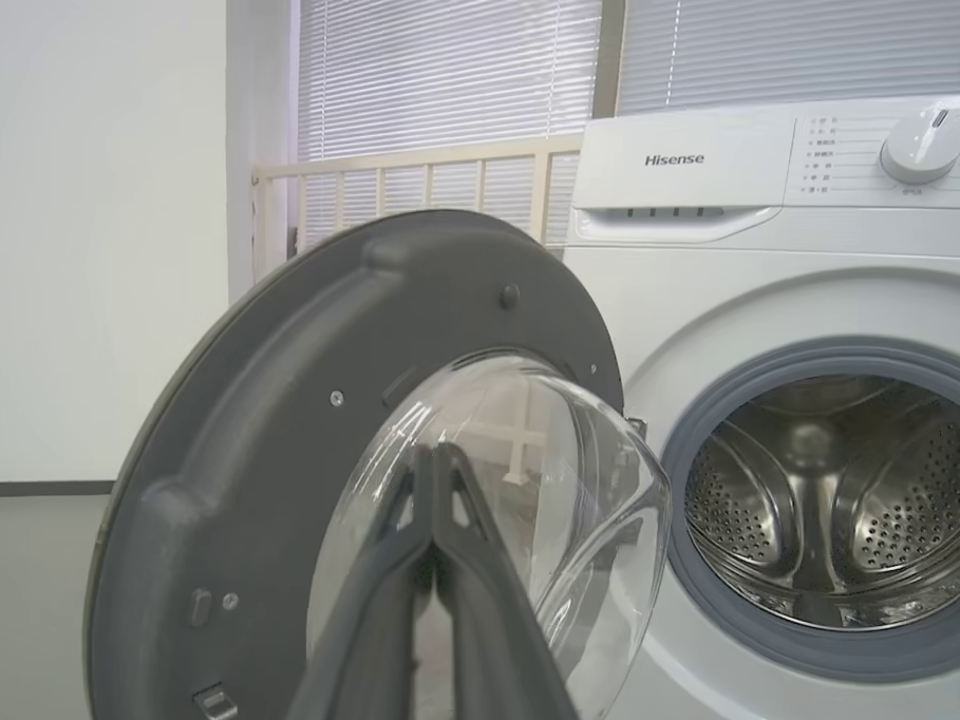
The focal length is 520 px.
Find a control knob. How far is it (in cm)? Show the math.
Pixel: (923, 148)
Edge pixels: (909, 115), (935, 180)
Size in the image = sqrt((935 - 909)^2 + (180 - 115)^2) = 70 px
Actual size: about 5.9 cm
Depth = focal length * actual size / size in the image = 520 * 5.9 / 70 = 43.8 cm
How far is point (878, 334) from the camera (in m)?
0.46
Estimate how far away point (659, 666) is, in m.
0.58
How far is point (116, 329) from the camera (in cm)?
130.3
